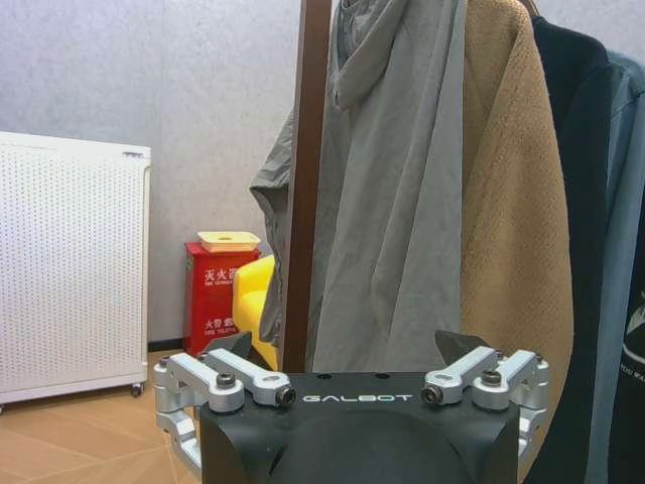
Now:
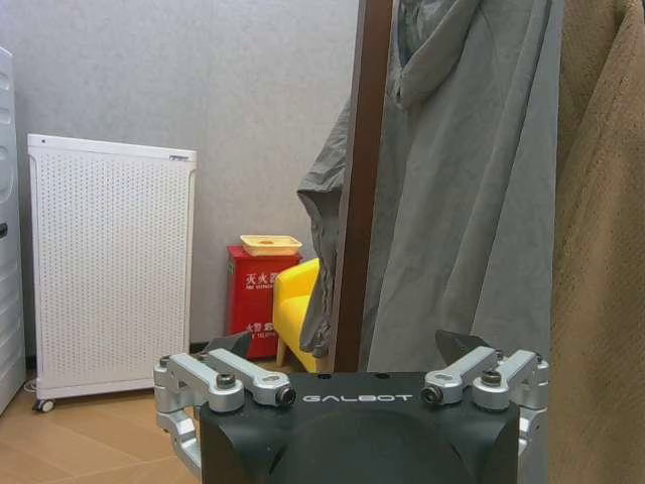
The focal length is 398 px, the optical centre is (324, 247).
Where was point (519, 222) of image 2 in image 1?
[432, 209]
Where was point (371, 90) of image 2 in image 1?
[312, 91]
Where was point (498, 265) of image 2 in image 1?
[416, 248]
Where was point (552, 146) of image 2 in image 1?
[458, 144]
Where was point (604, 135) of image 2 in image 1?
[504, 135]
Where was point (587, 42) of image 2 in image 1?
[491, 55]
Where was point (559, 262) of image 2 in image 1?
[469, 244]
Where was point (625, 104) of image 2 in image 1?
[519, 109]
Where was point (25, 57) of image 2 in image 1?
out of view
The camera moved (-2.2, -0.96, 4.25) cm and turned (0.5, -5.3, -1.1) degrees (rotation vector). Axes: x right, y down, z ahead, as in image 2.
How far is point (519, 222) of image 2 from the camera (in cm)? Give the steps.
Same point in image 1: (432, 209)
Lens distortion: small
Corrected for the turn = (432, 209) rotated by (-0.5, 5.3, 1.1) degrees = (473, 214)
Shift in x = 473 - 519 = -46 px
Pixels from centre = 473 - 324 = 149 px
Depth = (focal length · move right - pixels from centre · move ahead) / shift = (398 · (-2.2) - 149 · 4.25) / (-46) = (-875.6 - 633.25) / (-46) = -1508.85 / (-46) = 32.8 cm
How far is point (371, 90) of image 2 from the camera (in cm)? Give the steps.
Same point in image 1: (312, 91)
Lens distortion: small
Corrected for the turn = (312, 91) rotated by (-0.5, 5.3, 1.1) degrees = (352, 95)
Shift in x = 352 - 371 = -19 px
Pixels from centre = 352 - 324 = 28 px
Depth = (focal length · move right - pixels from centre · move ahead) / shift = (398 · (-2.2) - 28 · 4.25) / (-19) = (-875.6 - 119) / (-19) = -994.6 / (-19) = 52.3 cm
